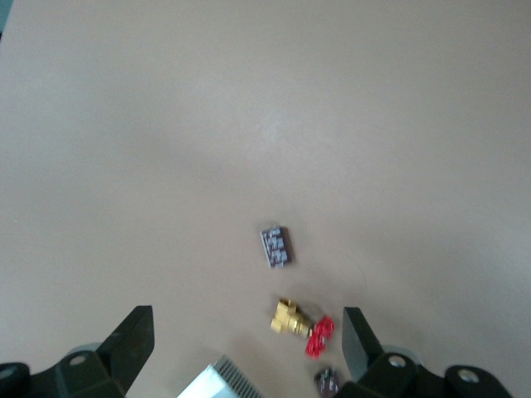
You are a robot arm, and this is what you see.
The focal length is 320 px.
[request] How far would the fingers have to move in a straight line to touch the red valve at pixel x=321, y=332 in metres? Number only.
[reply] 0.23
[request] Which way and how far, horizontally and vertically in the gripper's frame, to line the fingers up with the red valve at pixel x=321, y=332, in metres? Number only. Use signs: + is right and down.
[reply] [0.07, 0.10]
